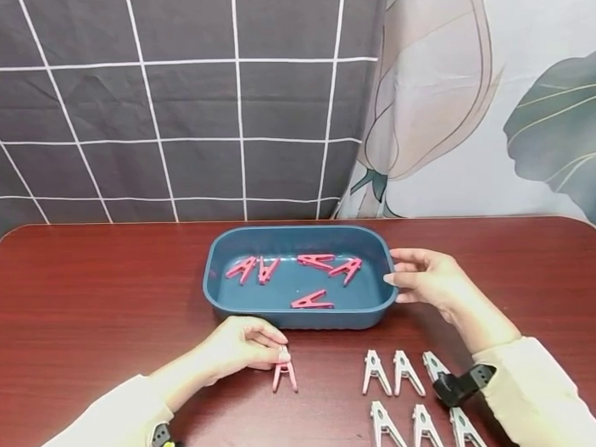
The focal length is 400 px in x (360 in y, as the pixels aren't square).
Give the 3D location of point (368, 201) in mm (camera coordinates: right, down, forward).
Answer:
(118, -41, 701)

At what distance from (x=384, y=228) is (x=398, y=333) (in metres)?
0.224

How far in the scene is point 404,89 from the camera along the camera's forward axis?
544 mm

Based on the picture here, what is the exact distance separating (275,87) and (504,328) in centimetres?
40.4

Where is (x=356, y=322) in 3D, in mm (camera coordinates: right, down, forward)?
(70, 136, 516)

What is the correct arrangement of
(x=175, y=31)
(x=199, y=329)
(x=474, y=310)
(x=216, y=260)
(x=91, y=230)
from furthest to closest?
1. (x=91, y=230)
2. (x=216, y=260)
3. (x=199, y=329)
4. (x=175, y=31)
5. (x=474, y=310)

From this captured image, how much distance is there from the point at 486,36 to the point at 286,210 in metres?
0.382

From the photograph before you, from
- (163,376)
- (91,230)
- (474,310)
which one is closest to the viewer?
(163,376)

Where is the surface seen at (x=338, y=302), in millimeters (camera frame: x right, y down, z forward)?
(53, 118, 553)

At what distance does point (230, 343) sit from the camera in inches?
16.96

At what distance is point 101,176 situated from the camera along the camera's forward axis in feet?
2.008

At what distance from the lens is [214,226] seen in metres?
0.704

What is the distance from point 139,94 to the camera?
0.521m

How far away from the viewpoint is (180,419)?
1.432 feet

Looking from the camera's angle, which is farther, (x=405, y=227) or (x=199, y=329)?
(x=405, y=227)

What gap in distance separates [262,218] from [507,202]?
405mm

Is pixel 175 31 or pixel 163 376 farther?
pixel 175 31

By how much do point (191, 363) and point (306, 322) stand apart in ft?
0.542

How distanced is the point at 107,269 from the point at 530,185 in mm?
685

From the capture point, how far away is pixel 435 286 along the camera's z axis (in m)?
0.452

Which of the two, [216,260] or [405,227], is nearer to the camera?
[216,260]

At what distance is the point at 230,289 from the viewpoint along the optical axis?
1.874 feet

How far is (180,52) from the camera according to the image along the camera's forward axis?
48.7 centimetres
